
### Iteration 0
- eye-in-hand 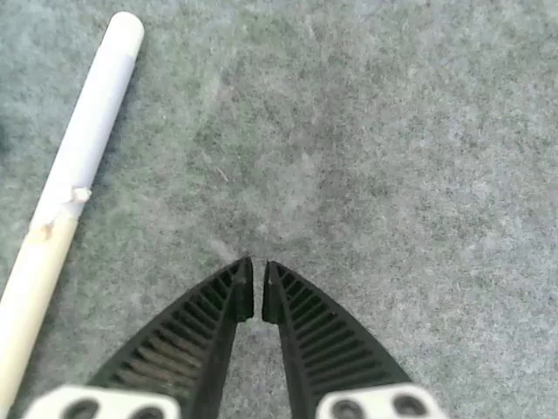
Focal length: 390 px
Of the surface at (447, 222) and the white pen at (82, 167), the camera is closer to the white pen at (82, 167).

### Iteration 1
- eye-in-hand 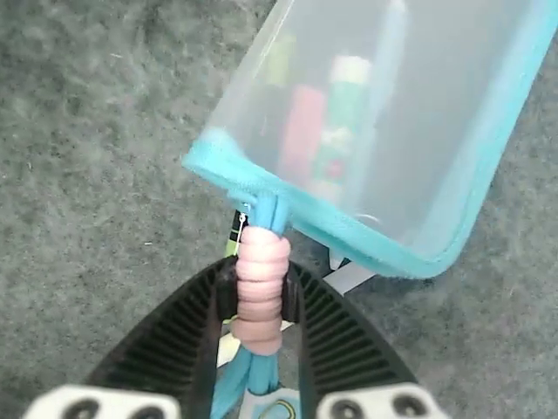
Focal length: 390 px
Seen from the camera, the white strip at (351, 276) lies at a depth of 8.0 inches.
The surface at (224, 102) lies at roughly 7.4 inches from the camera.
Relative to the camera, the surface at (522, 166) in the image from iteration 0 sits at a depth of 7.4 inches.
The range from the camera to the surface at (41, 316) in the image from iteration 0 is 4.7 inches.

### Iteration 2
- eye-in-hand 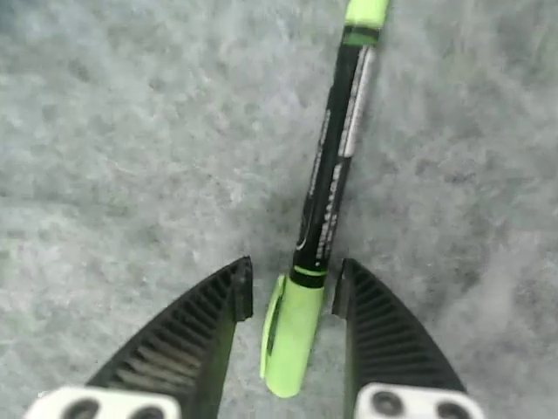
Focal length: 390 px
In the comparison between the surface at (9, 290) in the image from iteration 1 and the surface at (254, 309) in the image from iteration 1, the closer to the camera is the surface at (254, 309) in the image from iteration 1.
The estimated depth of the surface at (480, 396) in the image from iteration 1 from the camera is 9.3 inches.
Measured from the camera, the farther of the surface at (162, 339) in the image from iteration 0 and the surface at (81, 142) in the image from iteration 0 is the surface at (81, 142) in the image from iteration 0.
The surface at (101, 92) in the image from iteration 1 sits 7.0 inches from the camera.
